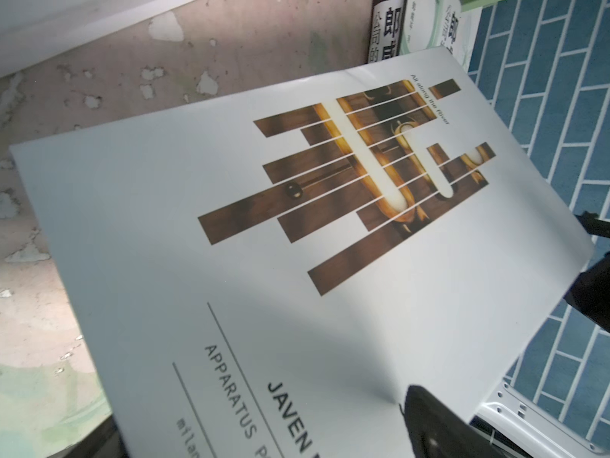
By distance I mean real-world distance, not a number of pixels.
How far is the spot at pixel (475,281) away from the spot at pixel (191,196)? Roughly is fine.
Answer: Roughly 138 millimetres in a straight line.
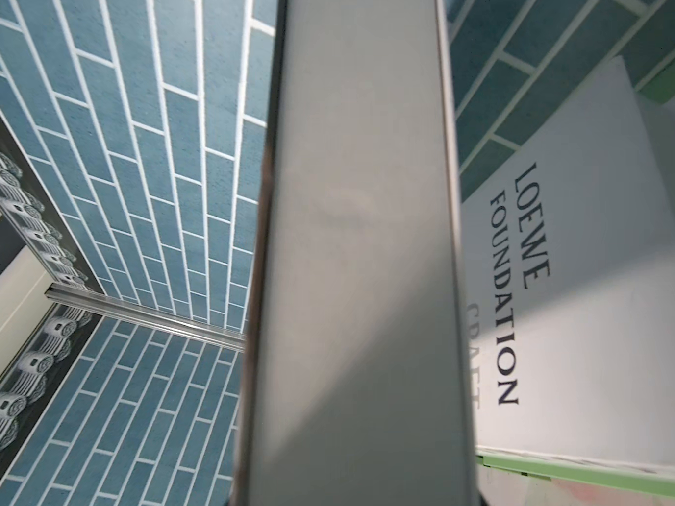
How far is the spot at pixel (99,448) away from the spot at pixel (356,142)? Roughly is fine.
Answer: Roughly 886 millimetres in a straight line.
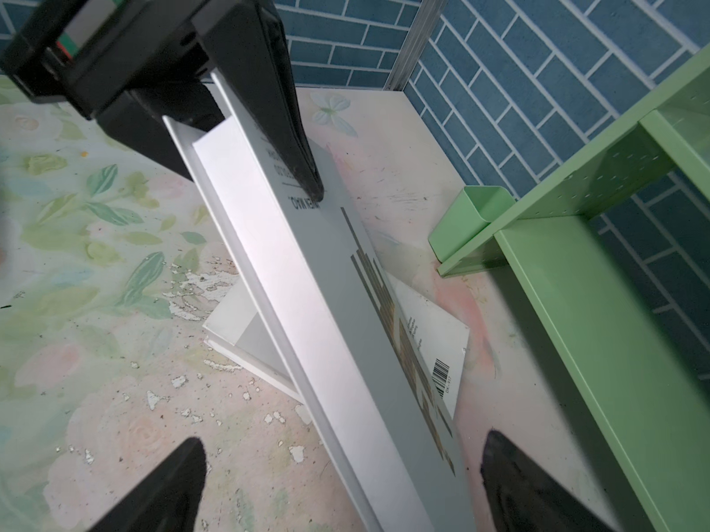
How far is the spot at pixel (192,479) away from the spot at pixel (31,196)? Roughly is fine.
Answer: Roughly 386 millimetres in a straight line.
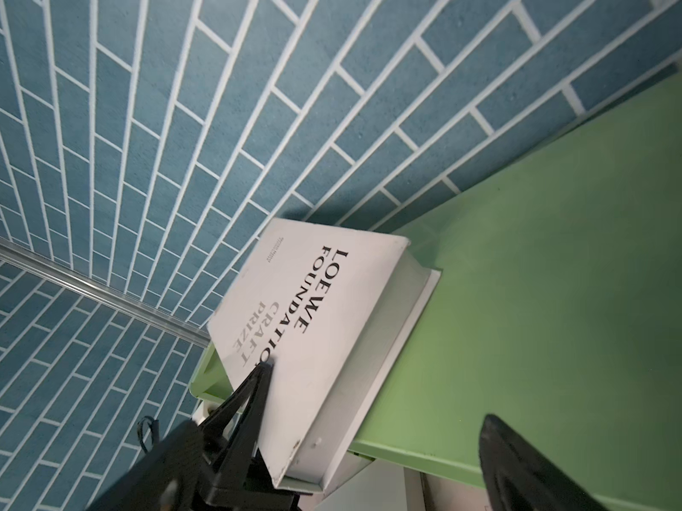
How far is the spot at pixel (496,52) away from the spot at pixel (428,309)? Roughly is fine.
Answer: Roughly 220 millimetres in a straight line.
